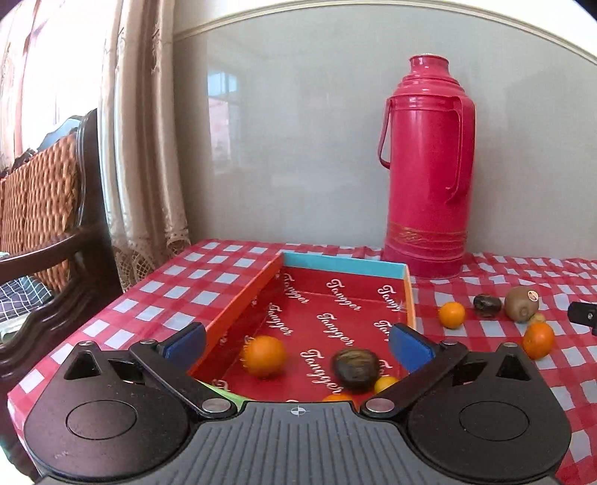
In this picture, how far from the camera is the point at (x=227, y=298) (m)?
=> 0.377 m.
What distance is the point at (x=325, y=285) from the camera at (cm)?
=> 37.2 cm.
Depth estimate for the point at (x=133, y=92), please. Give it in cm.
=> 44.9 cm.
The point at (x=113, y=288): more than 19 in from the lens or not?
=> Yes.
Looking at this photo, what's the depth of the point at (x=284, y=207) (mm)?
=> 598 mm.
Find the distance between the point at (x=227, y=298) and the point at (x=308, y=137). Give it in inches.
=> 14.1 in.
